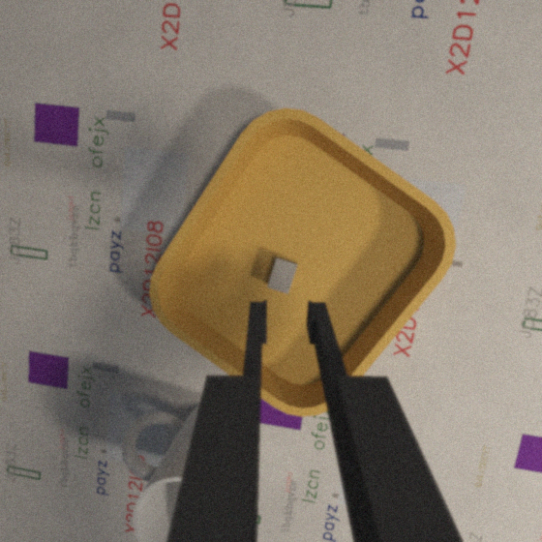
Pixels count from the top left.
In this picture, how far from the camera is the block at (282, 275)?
26.7 cm

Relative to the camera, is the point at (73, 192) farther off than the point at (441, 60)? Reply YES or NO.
YES

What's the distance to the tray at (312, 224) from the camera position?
27.4 cm

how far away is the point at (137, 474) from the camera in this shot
22.6 cm

